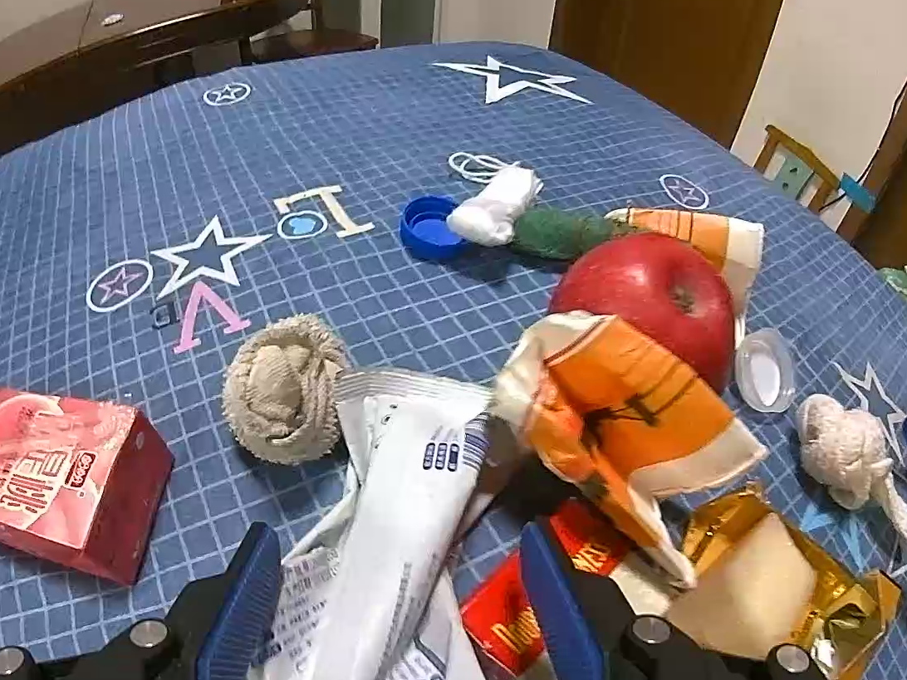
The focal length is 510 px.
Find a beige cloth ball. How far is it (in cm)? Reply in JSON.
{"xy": [286, 393], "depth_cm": 14.8}
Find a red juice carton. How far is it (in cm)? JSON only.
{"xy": [32, 476], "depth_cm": 13.4}
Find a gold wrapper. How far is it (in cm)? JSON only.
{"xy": [788, 593], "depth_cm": 10.7}
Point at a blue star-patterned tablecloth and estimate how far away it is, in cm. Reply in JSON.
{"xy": [82, 219], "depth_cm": 26.6}
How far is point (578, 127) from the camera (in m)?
0.348
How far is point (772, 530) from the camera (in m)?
0.123
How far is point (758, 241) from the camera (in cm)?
19.3
